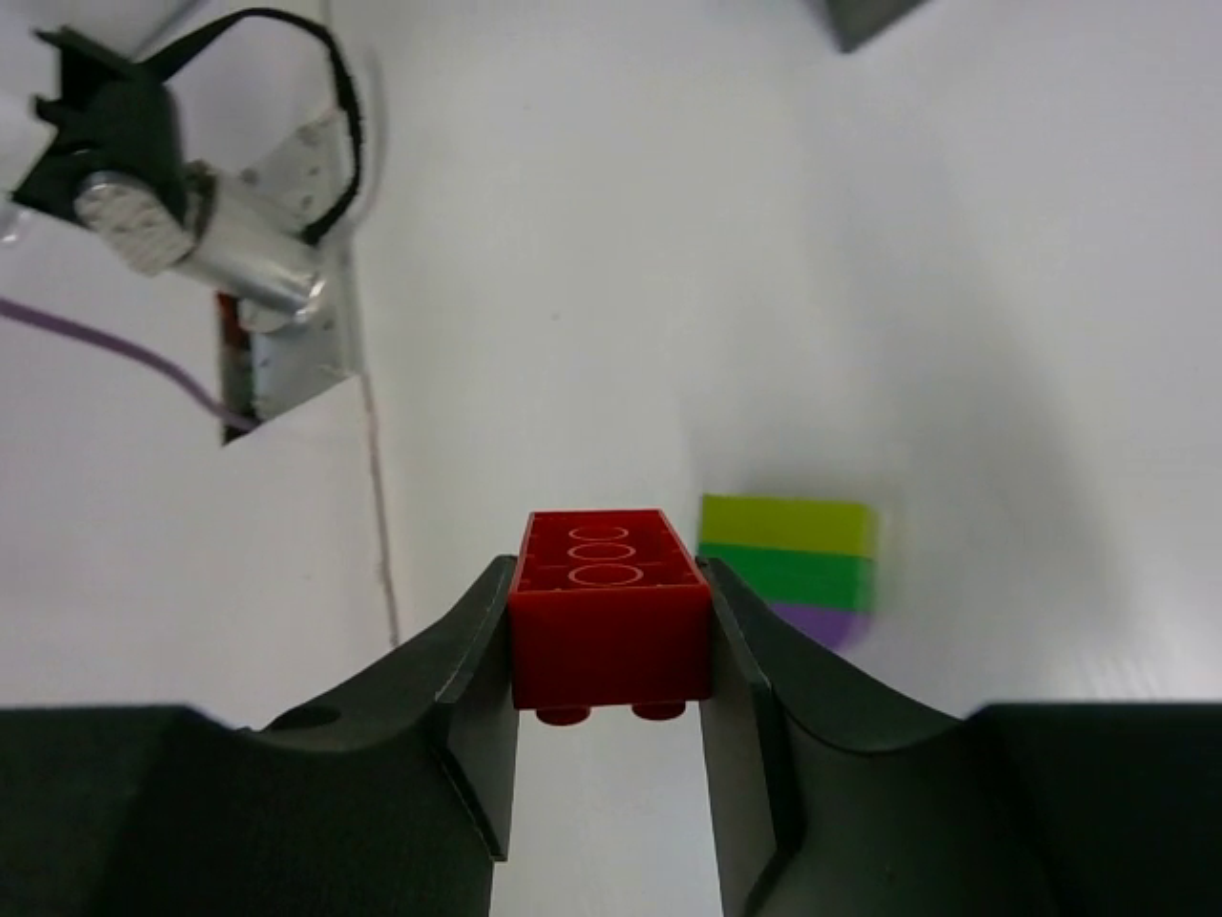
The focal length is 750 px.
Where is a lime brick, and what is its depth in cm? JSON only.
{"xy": [816, 526], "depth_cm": 27.6}
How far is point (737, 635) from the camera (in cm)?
10.0
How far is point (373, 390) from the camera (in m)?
0.446
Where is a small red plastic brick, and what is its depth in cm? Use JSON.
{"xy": [608, 597], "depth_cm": 11.6}
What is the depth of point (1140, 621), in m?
0.247
